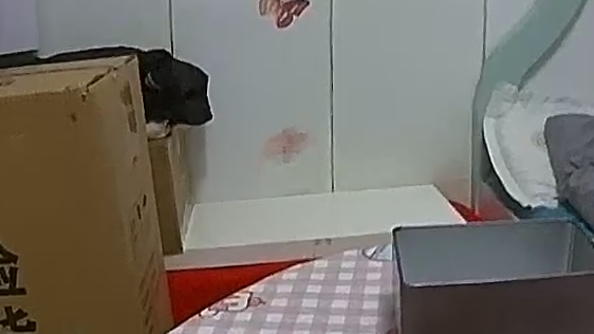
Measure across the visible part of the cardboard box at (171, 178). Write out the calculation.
Real size ≈ 26.3 cm
Opposite edges: (165, 126), (180, 251)
Apparent size = sqrt((180 - 165)^2 + (251 - 126)^2) = 126 px
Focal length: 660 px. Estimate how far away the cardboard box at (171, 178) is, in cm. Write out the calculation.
Distance = focal length * real size / apparent size = 660 * 26.3 / 126 = 137.8 cm
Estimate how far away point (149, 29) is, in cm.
150.5
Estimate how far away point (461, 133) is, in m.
1.709
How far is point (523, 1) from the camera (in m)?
1.634
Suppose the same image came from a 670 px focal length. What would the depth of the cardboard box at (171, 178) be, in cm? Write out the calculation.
Distance = focal length * real size / apparent size = 670 * 26.3 / 126 = 139.8 cm
